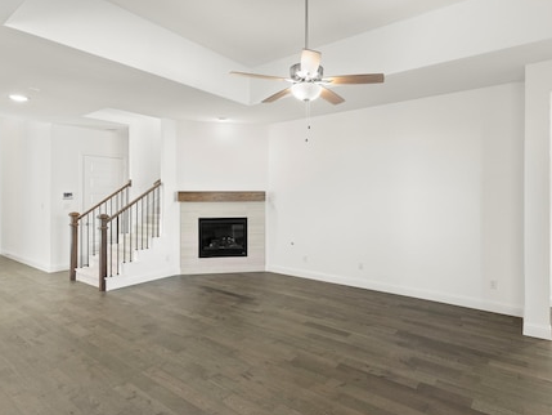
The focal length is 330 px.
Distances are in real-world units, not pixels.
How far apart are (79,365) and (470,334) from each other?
3801 mm

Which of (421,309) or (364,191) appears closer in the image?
(421,309)

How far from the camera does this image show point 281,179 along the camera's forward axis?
6.32m

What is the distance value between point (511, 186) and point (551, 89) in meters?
1.20

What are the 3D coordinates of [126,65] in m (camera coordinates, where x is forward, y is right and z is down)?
(3.53, -1.52, -1.48)

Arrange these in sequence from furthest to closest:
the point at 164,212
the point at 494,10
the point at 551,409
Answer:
the point at 164,212, the point at 494,10, the point at 551,409

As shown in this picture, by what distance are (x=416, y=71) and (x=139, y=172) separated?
19.0ft

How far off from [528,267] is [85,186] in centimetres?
791

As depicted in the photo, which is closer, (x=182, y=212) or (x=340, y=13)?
(x=340, y=13)

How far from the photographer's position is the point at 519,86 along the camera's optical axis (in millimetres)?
3703

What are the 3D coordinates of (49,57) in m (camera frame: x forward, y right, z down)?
(3.41, -2.20, -1.48)

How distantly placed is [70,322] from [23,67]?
113 inches

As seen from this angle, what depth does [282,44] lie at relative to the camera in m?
4.06

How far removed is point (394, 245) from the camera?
486 cm

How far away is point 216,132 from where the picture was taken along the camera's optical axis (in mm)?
6369

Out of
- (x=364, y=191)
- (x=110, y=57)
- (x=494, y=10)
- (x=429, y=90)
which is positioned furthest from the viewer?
(x=364, y=191)

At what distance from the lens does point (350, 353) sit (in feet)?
10.0

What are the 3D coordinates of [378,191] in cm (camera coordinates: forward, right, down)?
(502, 165, -26)

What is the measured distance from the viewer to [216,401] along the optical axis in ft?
8.03

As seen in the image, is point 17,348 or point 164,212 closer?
point 17,348

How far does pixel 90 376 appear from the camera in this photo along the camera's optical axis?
9.41 feet

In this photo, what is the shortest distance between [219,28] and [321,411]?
3877mm

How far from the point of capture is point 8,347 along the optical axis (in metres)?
3.49
